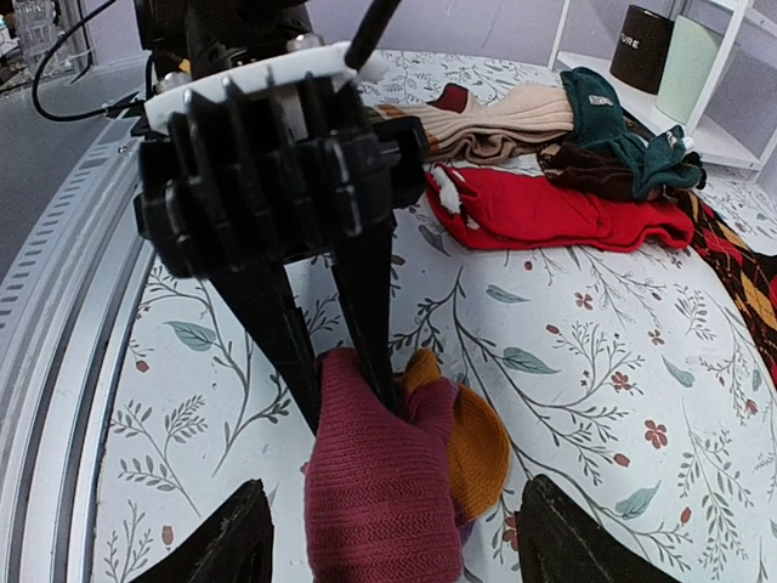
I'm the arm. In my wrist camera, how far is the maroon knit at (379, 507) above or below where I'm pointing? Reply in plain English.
For the arm to point straight at the maroon knit at (379, 507), its up/down shift in the gripper's own frame is 0.017 metres down.
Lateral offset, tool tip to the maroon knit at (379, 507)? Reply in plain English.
For the fingers to line up with the maroon knit at (379, 507), the hand should shift 0.005 metres to the left.
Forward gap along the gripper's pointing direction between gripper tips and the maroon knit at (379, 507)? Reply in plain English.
The approach-axis offset between the TCP and the maroon knit at (379, 507) is 0.010 metres.
